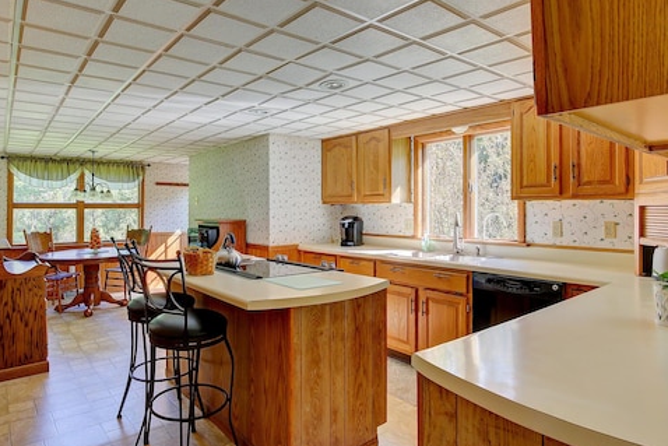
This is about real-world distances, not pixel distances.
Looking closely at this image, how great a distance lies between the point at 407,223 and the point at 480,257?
1.02m

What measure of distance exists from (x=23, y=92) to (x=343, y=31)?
2.57 metres

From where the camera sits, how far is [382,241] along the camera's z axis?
4865mm

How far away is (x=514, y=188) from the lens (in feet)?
11.1

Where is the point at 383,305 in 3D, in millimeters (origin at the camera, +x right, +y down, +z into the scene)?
(271, 454, 2375)

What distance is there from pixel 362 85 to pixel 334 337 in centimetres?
178

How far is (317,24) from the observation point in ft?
6.55

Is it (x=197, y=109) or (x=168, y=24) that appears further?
(x=197, y=109)

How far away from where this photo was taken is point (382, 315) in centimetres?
237

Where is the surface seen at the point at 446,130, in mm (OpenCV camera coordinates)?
(1078, -896, 4087)

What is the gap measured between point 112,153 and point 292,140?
3.19m

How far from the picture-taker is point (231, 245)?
9.41 feet

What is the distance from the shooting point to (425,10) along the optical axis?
6.20ft

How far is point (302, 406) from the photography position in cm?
202

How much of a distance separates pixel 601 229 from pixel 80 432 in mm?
3822

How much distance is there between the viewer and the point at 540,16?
84cm

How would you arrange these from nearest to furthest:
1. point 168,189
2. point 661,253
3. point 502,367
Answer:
point 502,367, point 661,253, point 168,189

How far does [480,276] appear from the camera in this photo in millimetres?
3188

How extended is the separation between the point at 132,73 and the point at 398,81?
179 centimetres

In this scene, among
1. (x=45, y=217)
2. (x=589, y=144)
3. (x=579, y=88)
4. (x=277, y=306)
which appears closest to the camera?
(x=579, y=88)

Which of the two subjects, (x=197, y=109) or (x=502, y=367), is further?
(x=197, y=109)

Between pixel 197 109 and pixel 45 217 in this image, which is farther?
pixel 45 217

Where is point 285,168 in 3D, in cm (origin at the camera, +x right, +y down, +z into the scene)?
(-57, -64, 483)
